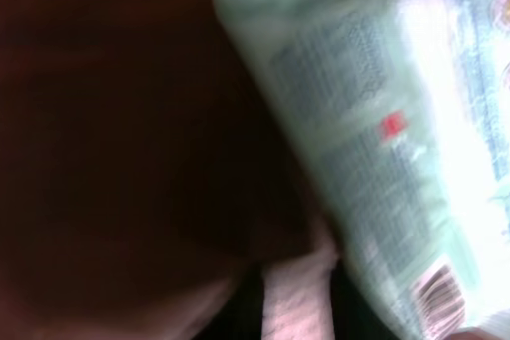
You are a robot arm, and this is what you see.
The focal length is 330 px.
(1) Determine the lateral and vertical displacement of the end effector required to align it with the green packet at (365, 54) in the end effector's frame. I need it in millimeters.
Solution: 18 millimeters to the right, 61 millimeters up
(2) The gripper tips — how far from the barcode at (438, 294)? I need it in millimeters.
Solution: 42 millimeters
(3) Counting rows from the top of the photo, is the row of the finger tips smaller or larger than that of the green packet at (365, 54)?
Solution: larger
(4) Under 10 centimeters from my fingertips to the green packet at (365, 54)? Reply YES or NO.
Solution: YES
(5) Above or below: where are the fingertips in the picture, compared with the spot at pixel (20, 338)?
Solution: above
